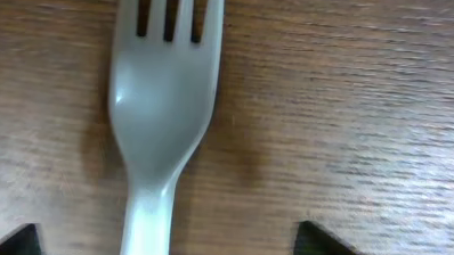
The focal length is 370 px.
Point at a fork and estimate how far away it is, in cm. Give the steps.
Location: (164, 72)
Opposite edges: (111, 119), (206, 127)
Apparent span = √((206 - 111)² + (127 - 119)²) = 95 px
Physical span ≈ 2.3 cm
Depth = focal length · physical span / apparent span = 370 · 2.3 / 95 = 9.0 cm
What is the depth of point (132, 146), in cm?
9.1
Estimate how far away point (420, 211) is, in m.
0.105
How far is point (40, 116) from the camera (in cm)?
9.9
